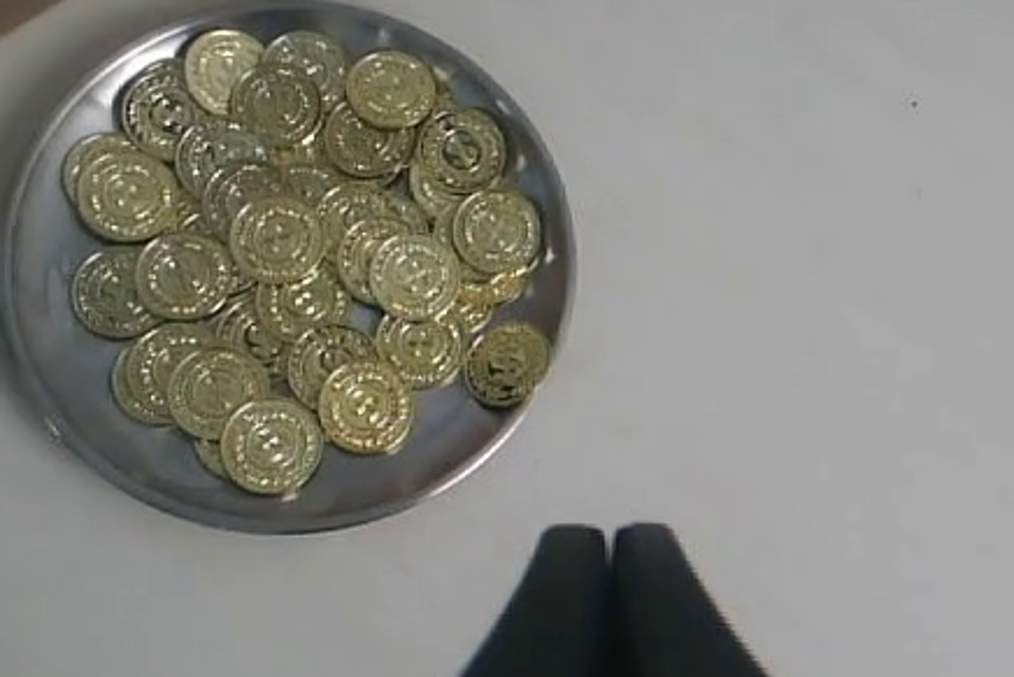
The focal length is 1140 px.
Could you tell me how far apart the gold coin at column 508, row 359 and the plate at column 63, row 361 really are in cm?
15.4
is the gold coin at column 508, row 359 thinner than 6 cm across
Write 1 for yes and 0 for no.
1
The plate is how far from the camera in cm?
40.2
